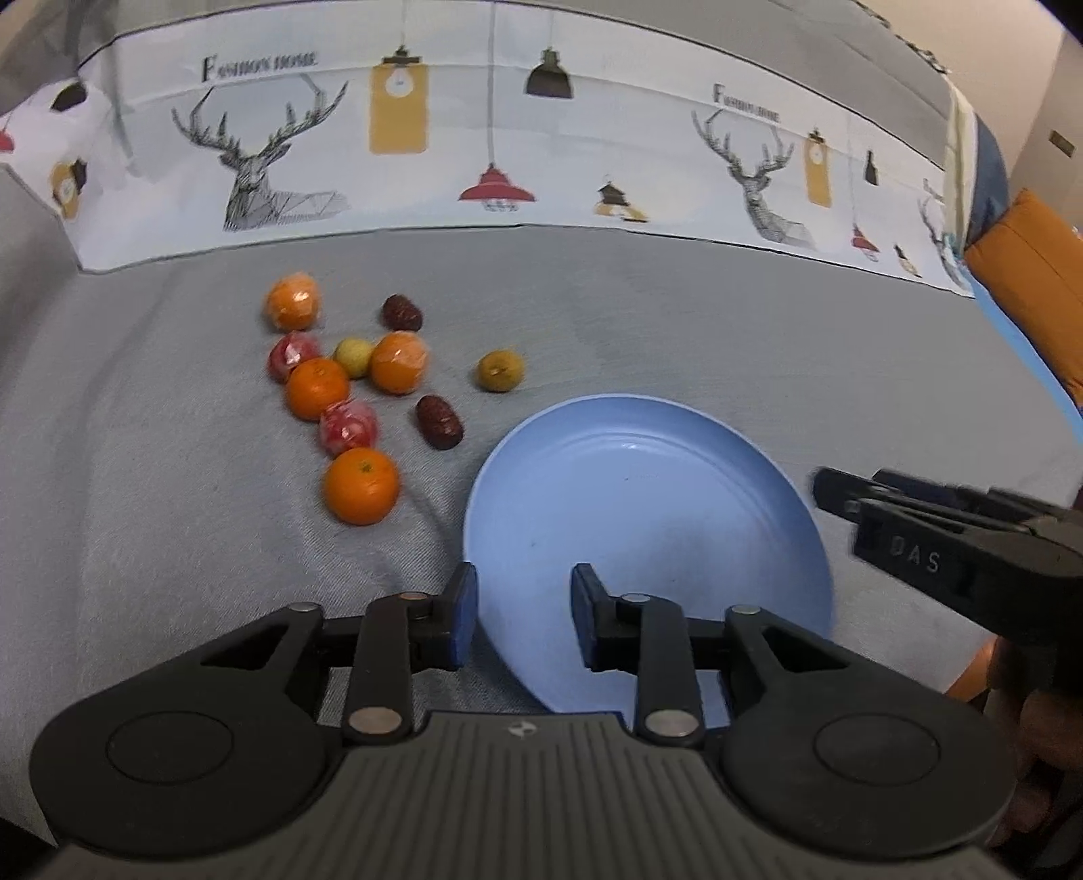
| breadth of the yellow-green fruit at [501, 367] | 0.03 m |
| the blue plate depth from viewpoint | 0.28 m |
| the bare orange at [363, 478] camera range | 0.23 m |
